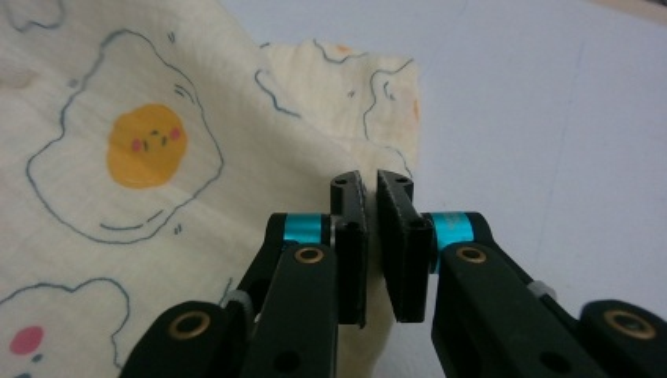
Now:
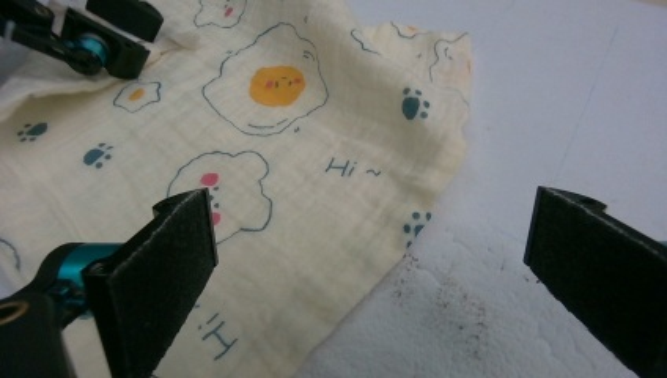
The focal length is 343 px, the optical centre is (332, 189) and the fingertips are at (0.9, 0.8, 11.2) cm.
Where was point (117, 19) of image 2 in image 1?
out of view
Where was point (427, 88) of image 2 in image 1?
[360, 152]
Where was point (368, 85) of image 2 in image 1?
[288, 163]
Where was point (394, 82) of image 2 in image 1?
[322, 164]
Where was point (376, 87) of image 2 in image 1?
[299, 168]
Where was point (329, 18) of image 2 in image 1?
[217, 46]
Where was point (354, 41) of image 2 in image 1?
[262, 93]
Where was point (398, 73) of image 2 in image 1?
[328, 149]
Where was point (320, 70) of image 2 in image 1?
[205, 119]
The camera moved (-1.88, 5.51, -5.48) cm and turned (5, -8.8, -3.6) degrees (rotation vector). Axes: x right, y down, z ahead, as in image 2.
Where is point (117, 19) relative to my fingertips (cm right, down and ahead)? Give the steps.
Match in image 1: out of view, so can't triangulate
Depth ≈ 21.9 cm
Right of the camera ≈ -13.9 cm
Down from the camera ≈ -11.0 cm
Offset = (right, down, depth) − fingertips = (-13.9, -11.0, 21.9) − (0.9, 0.8, 11.2) = (-14.8, -11.8, 10.7) cm
Would the fingertips close on that exact spot? no
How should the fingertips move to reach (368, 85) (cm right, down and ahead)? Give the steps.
Match in image 1: (288, 163)
Lens distortion: small
Corrected for the turn = (288, 163) rotated by (-5, 8.8, 3.6) degrees = (342, 192)
Parallax in y = 192 − 85 = 107 px
Pixels from centre = 192 − 189 = 3 px
Depth = (focal length × move down − pixels from centre × move ahead) / parallax = (343 × 5.51 − 3 × (-5.48)) / 107 = (1889.93 − (-16.44)) / 107 = 1906.37 / 107 = 17.8 cm
Right of the camera = (x − centre x) × depth / focal length = (368 − 332) × 17.8 / 343 = 1.9 cm
Down from the camera = (y − centre y) × depth / focal length = (85 − 189) × 17.8 / 343 = -5.4 cm
Offset = (right, down, depth) − fingertips = (1.9, -5.4, 17.8) − (0.9, 0.8, 11.2) = (1.0, -6.2, 6.6) cm
Would the fingertips close on that exact spot? no
